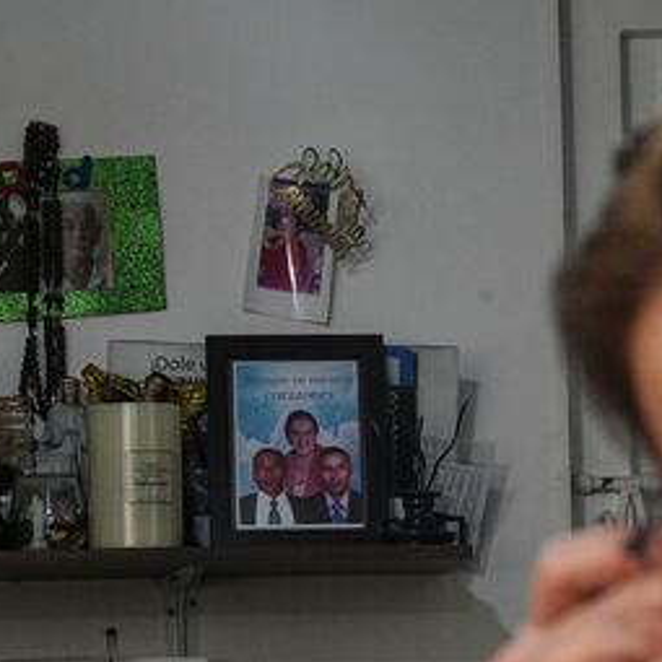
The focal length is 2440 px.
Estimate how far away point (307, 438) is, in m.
3.635
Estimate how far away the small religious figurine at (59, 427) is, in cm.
365.2
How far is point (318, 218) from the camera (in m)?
3.756
